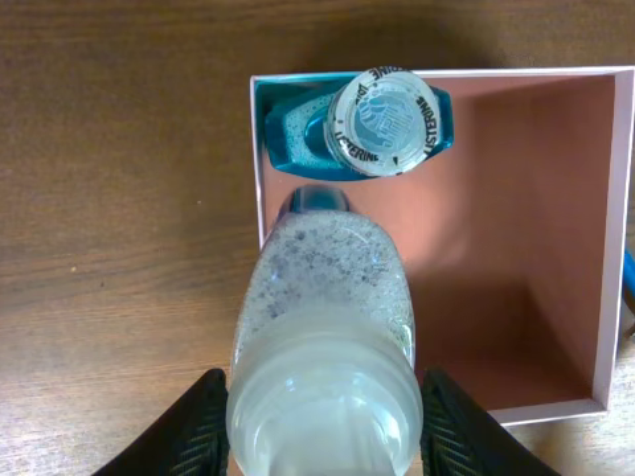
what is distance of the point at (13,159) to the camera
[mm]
About 286mm.
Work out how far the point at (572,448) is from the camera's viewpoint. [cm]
About 35.0cm.
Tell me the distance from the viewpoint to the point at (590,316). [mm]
About 252mm.
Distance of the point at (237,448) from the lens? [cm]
About 8.3cm.
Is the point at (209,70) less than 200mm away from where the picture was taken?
No.
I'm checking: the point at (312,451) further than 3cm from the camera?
Yes.
